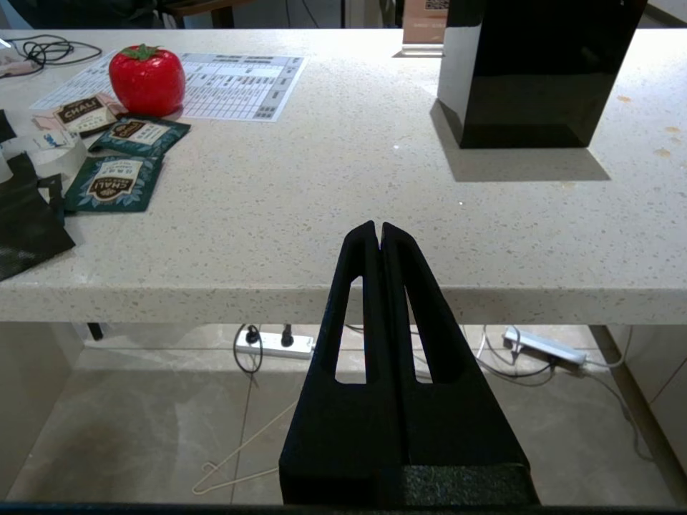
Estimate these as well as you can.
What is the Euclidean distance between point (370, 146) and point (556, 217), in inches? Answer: ~7.1 in
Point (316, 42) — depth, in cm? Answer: Roughly 70.6 cm from the viewpoint.
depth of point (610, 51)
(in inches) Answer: Roughly 15.8 in.
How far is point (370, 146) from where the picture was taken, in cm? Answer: Around 45.1 cm.
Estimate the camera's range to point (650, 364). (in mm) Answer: Roughly 1102 mm.
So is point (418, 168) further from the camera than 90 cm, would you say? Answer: No.
